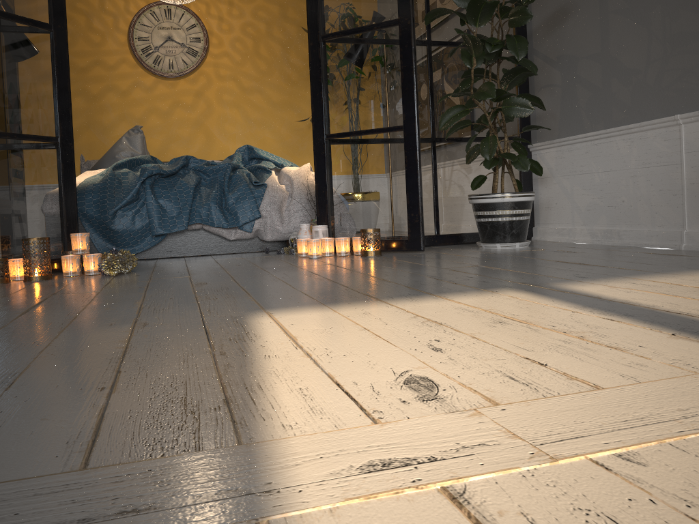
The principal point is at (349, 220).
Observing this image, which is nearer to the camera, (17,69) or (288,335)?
(288,335)

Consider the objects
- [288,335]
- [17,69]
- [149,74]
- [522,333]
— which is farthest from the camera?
[149,74]

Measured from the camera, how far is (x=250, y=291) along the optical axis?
76.6 inches

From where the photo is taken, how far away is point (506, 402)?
2.47 ft

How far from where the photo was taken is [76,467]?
619 mm

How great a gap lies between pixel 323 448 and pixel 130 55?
18.7 ft

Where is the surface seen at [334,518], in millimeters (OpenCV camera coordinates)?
(-12, 243, 491)

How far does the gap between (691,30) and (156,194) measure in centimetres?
288

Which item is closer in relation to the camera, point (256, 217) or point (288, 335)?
point (288, 335)

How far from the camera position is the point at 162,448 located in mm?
660

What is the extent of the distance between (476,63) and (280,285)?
1.66 m

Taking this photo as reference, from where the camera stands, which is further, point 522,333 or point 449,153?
point 449,153

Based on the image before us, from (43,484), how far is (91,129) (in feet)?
18.0

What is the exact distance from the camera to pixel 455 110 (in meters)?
3.13

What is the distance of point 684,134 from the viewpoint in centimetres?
267

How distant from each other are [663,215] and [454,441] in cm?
257

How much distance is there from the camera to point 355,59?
3.29 meters

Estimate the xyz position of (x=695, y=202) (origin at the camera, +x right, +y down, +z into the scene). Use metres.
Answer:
(1.51, -0.08, 2.63)

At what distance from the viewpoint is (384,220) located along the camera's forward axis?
3243mm

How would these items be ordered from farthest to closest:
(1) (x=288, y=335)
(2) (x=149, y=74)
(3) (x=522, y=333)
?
(2) (x=149, y=74) > (1) (x=288, y=335) > (3) (x=522, y=333)

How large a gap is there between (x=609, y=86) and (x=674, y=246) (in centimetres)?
90

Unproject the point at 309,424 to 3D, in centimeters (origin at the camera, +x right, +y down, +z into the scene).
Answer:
(-5, 24, 71)

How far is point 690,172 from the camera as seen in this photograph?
2652mm
